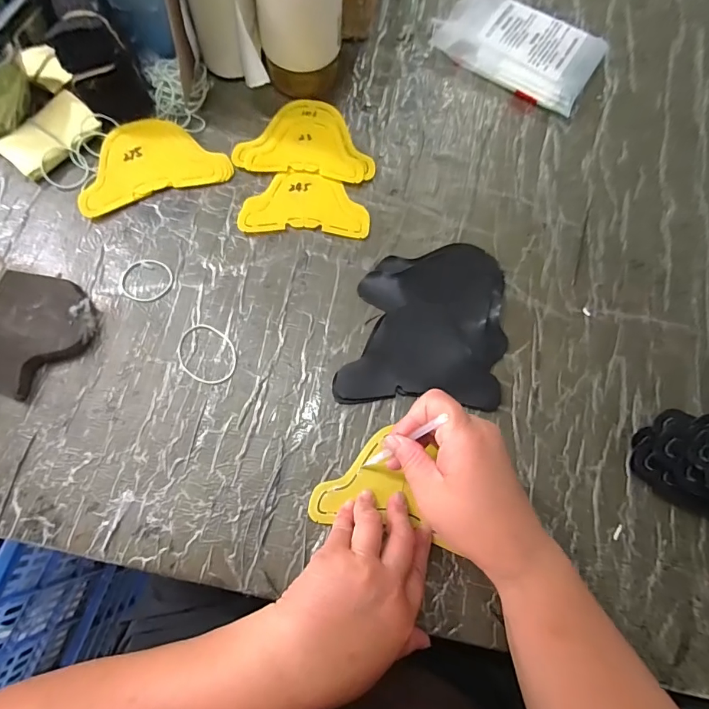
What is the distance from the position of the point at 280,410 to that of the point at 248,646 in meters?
0.177

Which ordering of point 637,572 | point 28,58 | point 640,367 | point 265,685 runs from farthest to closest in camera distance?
point 28,58 > point 640,367 > point 637,572 > point 265,685

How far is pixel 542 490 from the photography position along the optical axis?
1.179ft

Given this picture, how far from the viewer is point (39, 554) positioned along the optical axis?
533mm

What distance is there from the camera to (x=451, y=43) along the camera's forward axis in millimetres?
502

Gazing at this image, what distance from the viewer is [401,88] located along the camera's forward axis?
49.8 centimetres

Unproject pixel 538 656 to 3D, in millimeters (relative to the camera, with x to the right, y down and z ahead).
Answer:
(111, 183, 253)

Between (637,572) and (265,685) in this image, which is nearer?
(265,685)

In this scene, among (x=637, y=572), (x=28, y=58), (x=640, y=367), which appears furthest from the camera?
(x=28, y=58)

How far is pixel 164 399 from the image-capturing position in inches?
14.43

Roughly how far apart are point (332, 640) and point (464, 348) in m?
0.252

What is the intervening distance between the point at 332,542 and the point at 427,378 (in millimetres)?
161

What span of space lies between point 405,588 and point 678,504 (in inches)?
9.89

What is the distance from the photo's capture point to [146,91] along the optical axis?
446mm

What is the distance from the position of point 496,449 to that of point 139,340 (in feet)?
1.031

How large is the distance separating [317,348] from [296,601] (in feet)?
0.683

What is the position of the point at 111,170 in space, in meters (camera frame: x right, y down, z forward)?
(-0.245, -0.184, 0.432)

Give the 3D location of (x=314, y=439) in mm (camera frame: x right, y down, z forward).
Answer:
(-35, 74, 363)

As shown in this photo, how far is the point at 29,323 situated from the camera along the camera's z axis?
363 millimetres

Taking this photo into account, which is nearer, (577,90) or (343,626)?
(343,626)

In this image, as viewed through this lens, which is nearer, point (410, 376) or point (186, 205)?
point (410, 376)

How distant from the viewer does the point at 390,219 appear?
44.3cm

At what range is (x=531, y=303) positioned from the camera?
0.420 m
